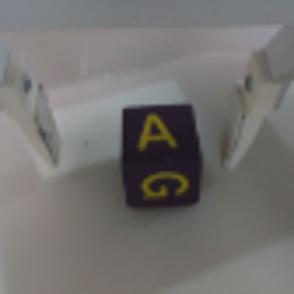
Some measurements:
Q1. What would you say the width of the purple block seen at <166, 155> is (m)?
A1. 0.031 meters

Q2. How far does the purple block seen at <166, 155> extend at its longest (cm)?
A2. 4.5 centimeters end to end.

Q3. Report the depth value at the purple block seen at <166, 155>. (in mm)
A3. Roughly 154 millimeters.

